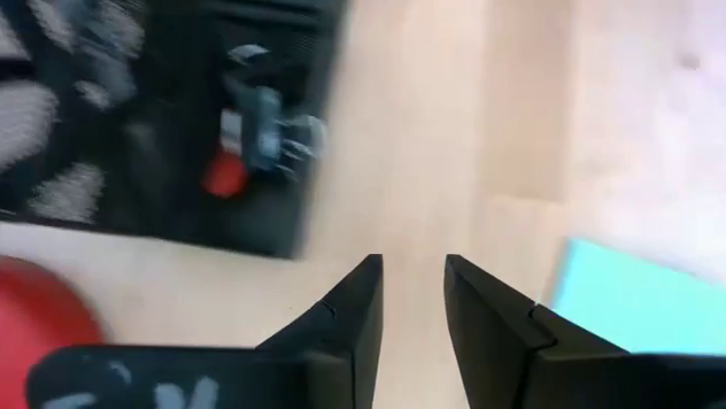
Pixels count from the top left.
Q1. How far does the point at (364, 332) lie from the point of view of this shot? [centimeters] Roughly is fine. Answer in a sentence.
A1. In this image, the depth of the point at (364, 332) is roughly 7 cm.

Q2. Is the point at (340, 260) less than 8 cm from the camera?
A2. No

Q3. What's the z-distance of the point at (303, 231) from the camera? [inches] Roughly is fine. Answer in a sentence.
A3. The point at (303, 231) has a depth from the camera of 7 in.

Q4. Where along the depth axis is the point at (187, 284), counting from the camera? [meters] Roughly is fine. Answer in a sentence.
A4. The camera sees the point at (187, 284) at a depth of 0.18 m.

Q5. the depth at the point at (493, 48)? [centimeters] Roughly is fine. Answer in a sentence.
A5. Looking through the camera, the point at (493, 48) is about 20 cm away.

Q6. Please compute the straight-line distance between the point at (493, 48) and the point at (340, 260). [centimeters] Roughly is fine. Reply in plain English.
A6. Straight-line distance, the point at (493, 48) to the point at (340, 260): 14 cm.

